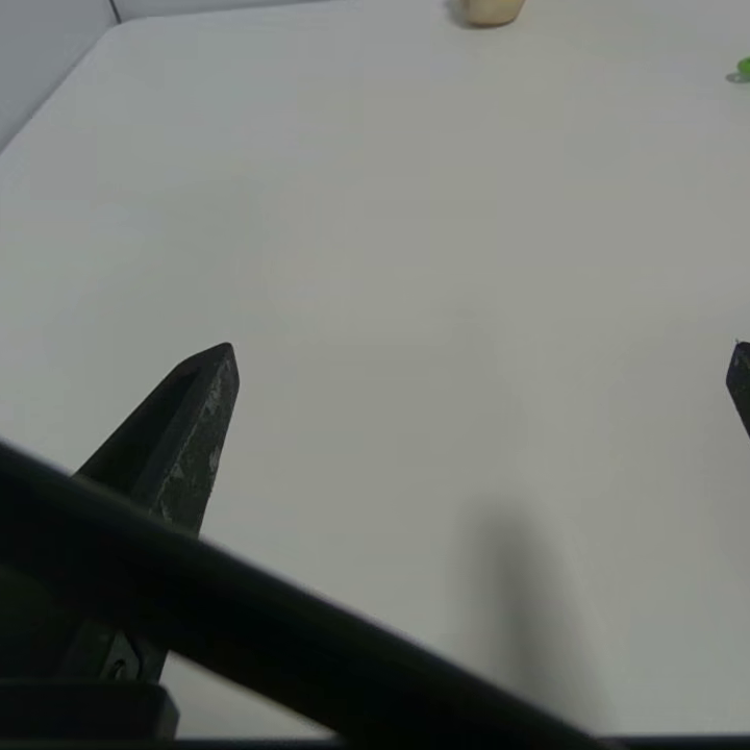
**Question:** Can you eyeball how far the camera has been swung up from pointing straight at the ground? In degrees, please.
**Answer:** around 45 degrees

